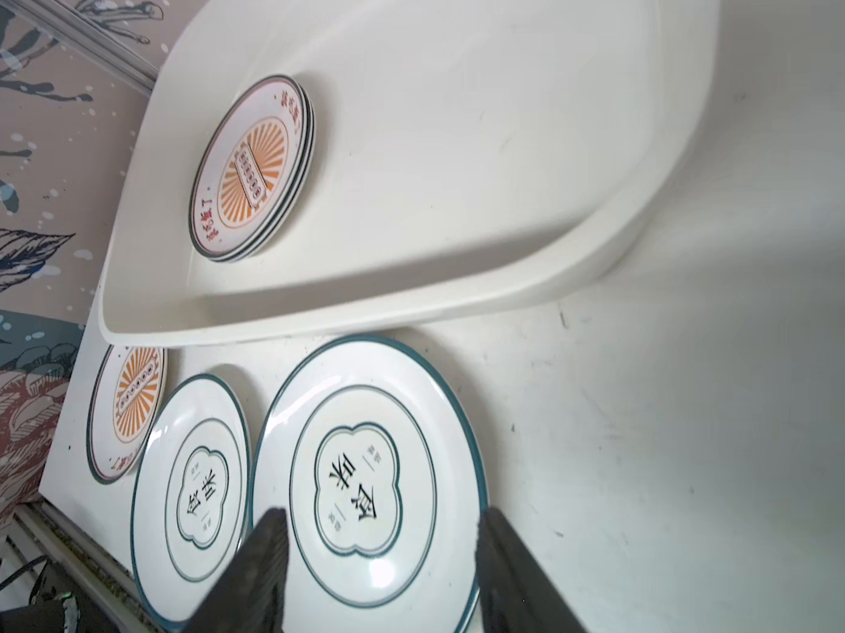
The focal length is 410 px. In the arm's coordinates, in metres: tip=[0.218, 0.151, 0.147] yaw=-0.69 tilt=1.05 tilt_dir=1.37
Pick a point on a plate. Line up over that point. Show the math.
Plate: at (369, 465)
Where the gripper would land: (556, 501)
Error right in the picture ≈ -0.108 m
Error up in the picture ≈ 0.017 m
Picture right, in the arm's axes = (cos(yaw), sin(yaw)) = (cos(-0.69), sin(-0.69)) = (0.771, -0.637)
Picture up, in the arm's axes = (-sin(yaw), cos(yaw)) = (0.637, 0.771)
Move = error right * picture right + error up * picture up = -0.108 * (0.771, -0.637) + 0.017 * (0.637, 0.771) = (-0.072, 0.082) m
Target = tip + move = (0.218, 0.151) + (-0.072, 0.082) = (0.146, 0.233) m
Distance to move = sqrt((-0.072)^2 + 0.082^2) = 0.109 m
Already lined up (within 0.02 m)? 0.109 >= 0.02, so no
